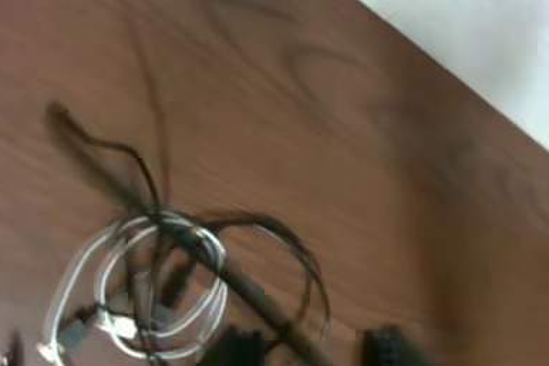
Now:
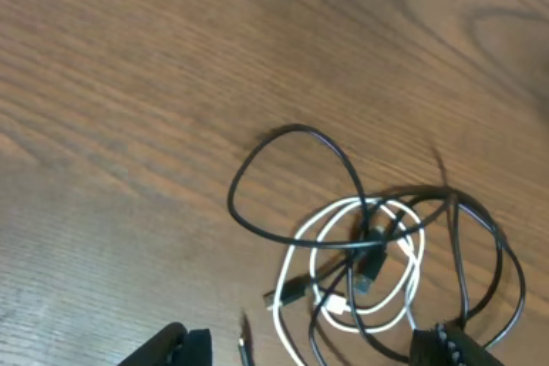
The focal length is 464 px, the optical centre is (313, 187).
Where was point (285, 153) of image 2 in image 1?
[77, 163]
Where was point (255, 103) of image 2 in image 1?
[47, 107]
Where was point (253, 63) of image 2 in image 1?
[49, 65]
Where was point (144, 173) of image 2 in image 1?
out of view
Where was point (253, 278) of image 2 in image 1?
[26, 298]
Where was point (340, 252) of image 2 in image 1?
[135, 273]
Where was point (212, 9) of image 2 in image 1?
[4, 1]
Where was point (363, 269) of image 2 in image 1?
[159, 291]
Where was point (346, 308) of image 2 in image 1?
[138, 331]
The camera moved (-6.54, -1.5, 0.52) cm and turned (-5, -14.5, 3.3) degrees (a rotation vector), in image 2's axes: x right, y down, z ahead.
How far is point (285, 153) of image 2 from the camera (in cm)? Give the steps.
In image 1: (77, 163)
Lens distortion: small
With the camera's turn undone = (77, 163) rotated by (5, 14.5, -3.3) degrees = (207, 135)
Parallax in x = 207 - 285 = -78 px
Pixels from centre = 207 - 313 = -106 px
Depth = (focal length · move right - pixels from centre · move ahead) / parallax = (464 · (-6.54) - (-106) · 0.52) / (-78) = (-3034.56 - (-55.12)) / (-78) = -2979.44 / (-78) = 38.2 cm
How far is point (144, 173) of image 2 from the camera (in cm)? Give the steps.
In image 1: out of view, so can't triangulate
Depth ≈ 35.0 cm
